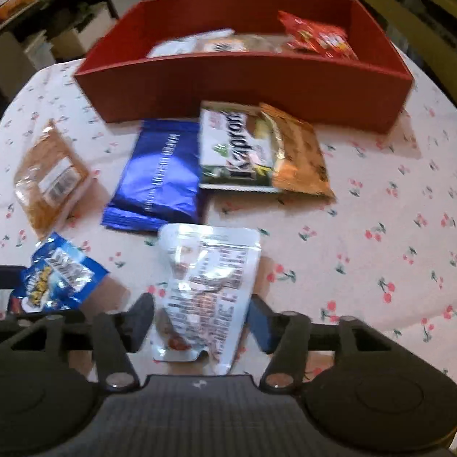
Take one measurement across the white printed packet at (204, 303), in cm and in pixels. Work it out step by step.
Physical size ~ 7.0 cm
Endpoints: (201, 351), (210, 226)
Size in pixels = sqrt((210 - 201)**2 + (351 - 226)**2) = 125 px
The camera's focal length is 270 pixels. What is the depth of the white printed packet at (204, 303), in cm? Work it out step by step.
Depth = focal length * physical size / size in pixels = 270 * 7.0 / 125 = 15.1 cm
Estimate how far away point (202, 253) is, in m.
0.149
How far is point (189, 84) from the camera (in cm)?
19.2
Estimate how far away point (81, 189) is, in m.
0.194
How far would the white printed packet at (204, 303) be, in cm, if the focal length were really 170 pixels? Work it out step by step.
Depth = focal length * physical size / size in pixels = 170 * 7.0 / 125 = 9.5 cm
